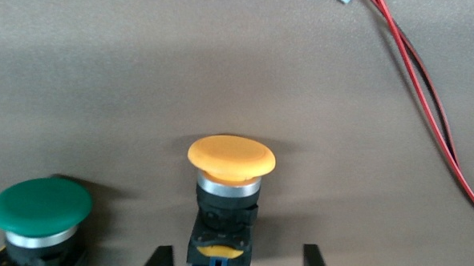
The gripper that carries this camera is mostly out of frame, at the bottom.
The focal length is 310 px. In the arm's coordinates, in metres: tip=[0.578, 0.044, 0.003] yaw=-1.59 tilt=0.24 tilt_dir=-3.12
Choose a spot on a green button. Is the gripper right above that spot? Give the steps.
Green button: pixel (44, 206)
Where the gripper would land: (238, 258)
Offset right in the picture ≈ -0.088 m
Offset up in the picture ≈ 0.039 m
Picture right, in the arm's axes = (cos(yaw), sin(yaw)) = (cos(-1.59), sin(-1.59)) = (-0.019, -1.000)
Picture up, in the arm's axes = (-sin(yaw), cos(yaw)) = (1.000, -0.019)
Move = offset right * picture right + offset up * picture up = -0.088 * (-0.019, -1.000) + 0.039 * (1.000, -0.019) = (0.041, 0.087) m
New position = tip + move = (0.578, 0.044) + (0.041, 0.087) = (0.619, 0.131) m
Distance to move = sqrt(0.041^2 + 0.087^2) = 0.096 m
Lined up (within 0.02 m)? 0.096 >= 0.02, so no
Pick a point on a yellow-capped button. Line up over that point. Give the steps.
Yellow-capped button: pixel (232, 158)
Where the gripper would land: (238, 258)
Offset right in the picture ≈ 0.000 m
Offset up in the picture ≈ 0.062 m
Picture right, in the arm's axes = (cos(yaw), sin(yaw)) = (cos(-1.59), sin(-1.59)) = (-0.019, -1.000)
Picture up, in the arm's axes = (-sin(yaw), cos(yaw)) = (1.000, -0.019)
Move = offset right * picture right + offset up * picture up = 0.000 * (-0.019, -1.000) + 0.062 * (1.000, -0.019) = (0.062, -0.001) m
New position = tip + move = (0.578, 0.044) + (0.062, -0.001) = (0.640, 0.043) m
Distance to move = sqrt(0.062^2 + (-0.001)^2) = 0.062 m
Lined up already (within 0.02 m)? 0.062 >= 0.02, so no
